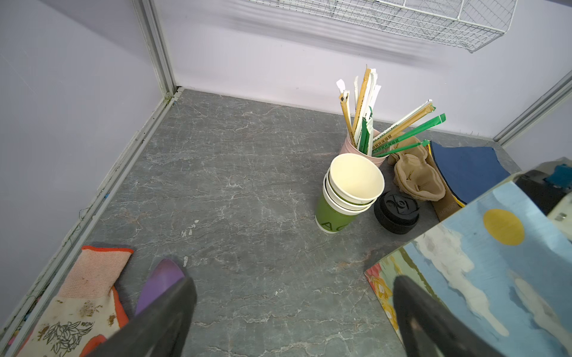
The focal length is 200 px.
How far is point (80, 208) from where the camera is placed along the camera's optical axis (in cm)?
40.0

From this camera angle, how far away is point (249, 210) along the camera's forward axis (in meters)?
0.414

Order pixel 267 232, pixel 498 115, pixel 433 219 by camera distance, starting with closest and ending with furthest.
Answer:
pixel 267 232 < pixel 433 219 < pixel 498 115

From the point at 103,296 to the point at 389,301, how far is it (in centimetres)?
42.7

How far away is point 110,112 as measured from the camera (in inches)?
17.60

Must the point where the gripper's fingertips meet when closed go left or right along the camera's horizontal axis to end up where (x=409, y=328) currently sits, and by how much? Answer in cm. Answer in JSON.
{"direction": "right", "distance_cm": 5.0}

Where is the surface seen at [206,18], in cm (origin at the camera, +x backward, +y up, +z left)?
(-52.1, 38.2, 21.5)

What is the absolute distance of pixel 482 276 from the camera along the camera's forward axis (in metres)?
0.196

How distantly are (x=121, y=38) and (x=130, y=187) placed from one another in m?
0.322

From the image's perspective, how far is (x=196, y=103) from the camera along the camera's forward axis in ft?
1.927

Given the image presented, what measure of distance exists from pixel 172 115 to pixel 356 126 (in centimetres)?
47.7

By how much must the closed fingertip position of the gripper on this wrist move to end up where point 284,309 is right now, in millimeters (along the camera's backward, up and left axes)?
(-227, -149, 8)

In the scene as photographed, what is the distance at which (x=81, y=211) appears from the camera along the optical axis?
401 millimetres

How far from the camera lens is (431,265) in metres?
0.240

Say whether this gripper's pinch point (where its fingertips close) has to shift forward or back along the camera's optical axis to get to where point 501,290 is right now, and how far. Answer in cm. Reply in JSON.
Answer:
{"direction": "forward", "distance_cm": 9.2}

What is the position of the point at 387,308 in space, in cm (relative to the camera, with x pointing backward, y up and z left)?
(-33.5, -20.7, -16.3)

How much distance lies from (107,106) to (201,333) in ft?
1.544

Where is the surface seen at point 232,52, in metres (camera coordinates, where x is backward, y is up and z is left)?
(-0.576, 0.332, 0.164)

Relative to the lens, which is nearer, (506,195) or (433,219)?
(506,195)

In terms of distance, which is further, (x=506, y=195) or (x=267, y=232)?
(x=267, y=232)

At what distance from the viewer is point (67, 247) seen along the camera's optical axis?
36.6 centimetres

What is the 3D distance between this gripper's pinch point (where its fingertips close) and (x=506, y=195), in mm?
212

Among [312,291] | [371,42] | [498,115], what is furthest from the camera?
[498,115]

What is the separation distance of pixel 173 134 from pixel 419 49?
703 millimetres

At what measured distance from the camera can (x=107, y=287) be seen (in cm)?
28.7

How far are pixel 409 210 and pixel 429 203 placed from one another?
0.405ft

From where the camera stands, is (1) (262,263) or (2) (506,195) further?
(1) (262,263)
